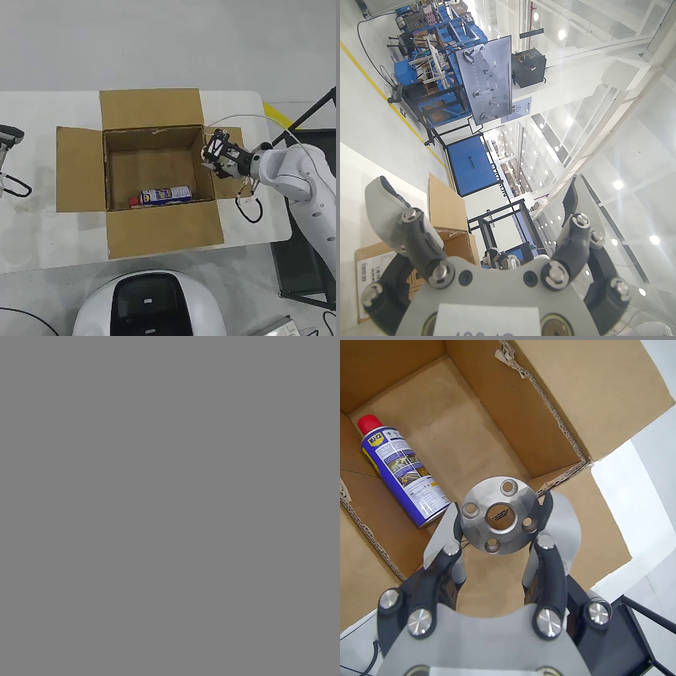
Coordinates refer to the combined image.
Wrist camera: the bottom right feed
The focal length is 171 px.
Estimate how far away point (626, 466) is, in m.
0.353
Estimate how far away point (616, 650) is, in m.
0.606
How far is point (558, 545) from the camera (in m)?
0.086
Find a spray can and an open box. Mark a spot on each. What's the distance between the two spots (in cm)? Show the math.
Spray can: pixel (402, 473), depth ≈ 24.6 cm
Open box: pixel (375, 359), depth ≈ 23.9 cm
Offset across the image ≈ 18.1 cm
Depth offset = 24.6 − 23.9 = 0.7 cm
Straight-line distance = √(offset across the image² + depth offset²) = √(18.1² + 0.7²) = 18.1 cm
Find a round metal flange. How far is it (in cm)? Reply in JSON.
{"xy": [516, 541], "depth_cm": 11.3}
